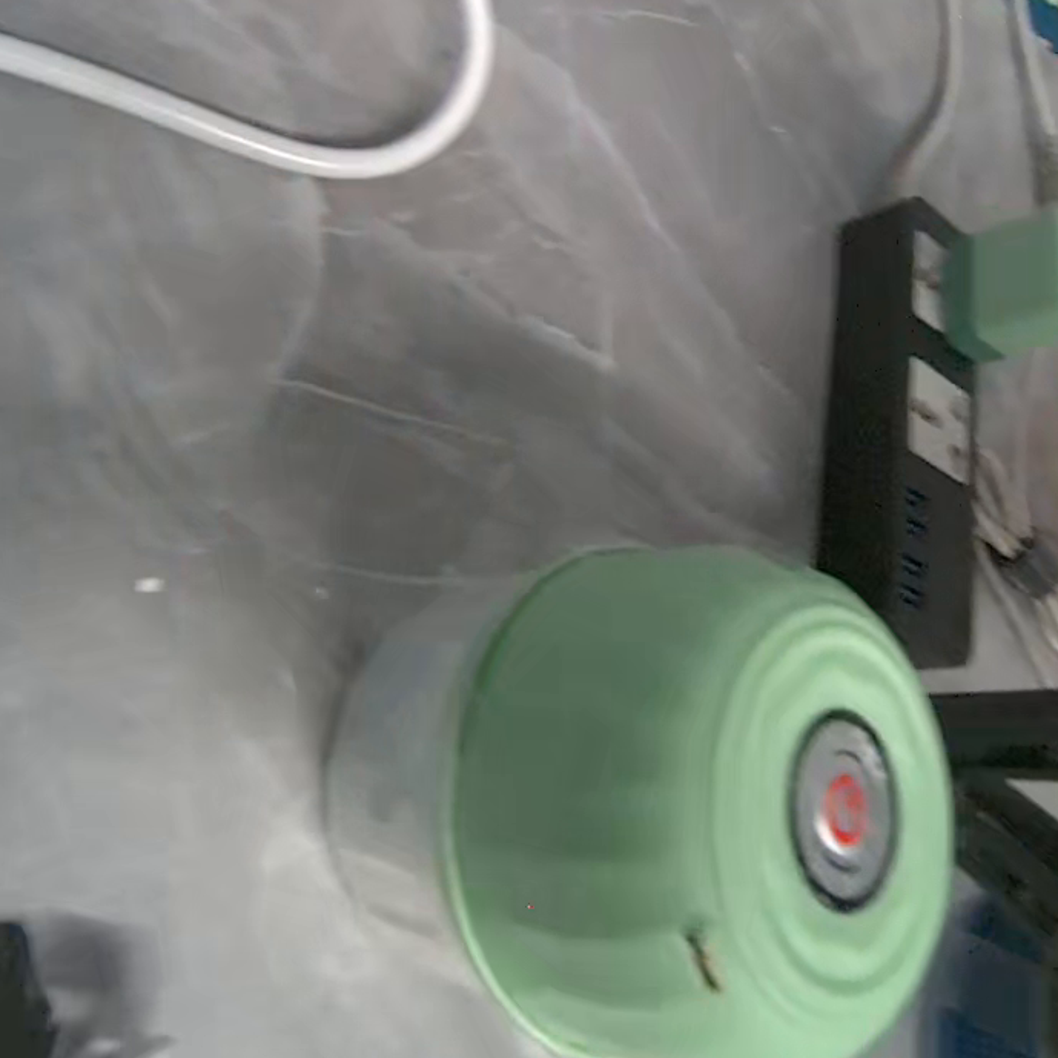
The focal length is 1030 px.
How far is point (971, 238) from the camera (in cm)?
37.7
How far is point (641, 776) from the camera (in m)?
0.141
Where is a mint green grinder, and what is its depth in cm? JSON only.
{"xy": [636, 771], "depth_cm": 14.2}
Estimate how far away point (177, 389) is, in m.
0.227
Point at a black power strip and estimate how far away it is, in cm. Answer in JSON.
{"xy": [903, 406], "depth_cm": 35.1}
